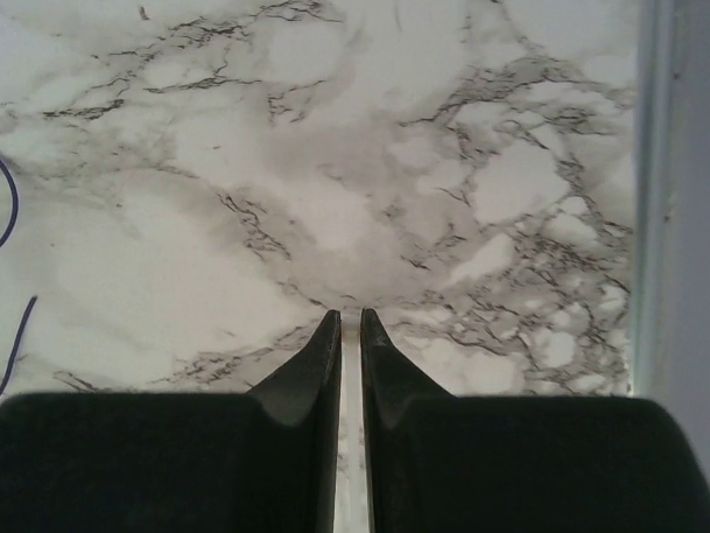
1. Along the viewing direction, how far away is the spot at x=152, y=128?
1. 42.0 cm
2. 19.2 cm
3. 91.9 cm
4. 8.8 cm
2.
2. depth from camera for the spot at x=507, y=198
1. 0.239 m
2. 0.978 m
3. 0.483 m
1.
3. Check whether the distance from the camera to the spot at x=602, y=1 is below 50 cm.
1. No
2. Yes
2.
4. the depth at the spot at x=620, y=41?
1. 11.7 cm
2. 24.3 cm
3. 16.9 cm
2.
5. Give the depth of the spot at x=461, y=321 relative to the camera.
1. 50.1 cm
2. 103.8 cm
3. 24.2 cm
3.
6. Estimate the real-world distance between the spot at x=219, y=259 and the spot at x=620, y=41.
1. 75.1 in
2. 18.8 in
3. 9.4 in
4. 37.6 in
3.
